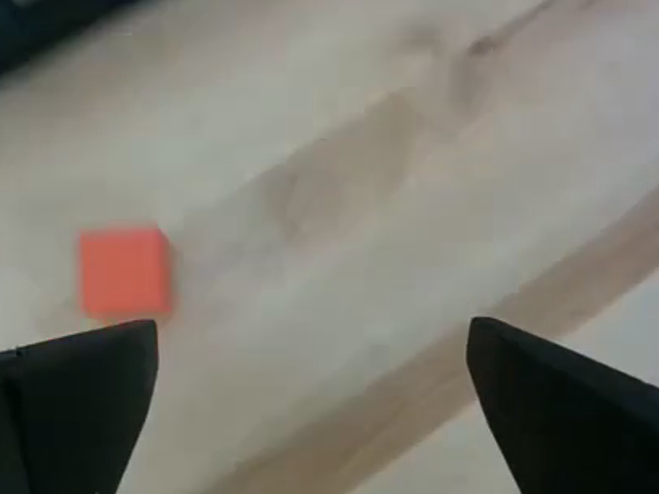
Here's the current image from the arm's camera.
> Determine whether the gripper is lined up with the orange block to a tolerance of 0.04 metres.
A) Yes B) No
B) No
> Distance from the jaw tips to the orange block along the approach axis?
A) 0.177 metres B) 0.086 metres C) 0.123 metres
B) 0.086 metres
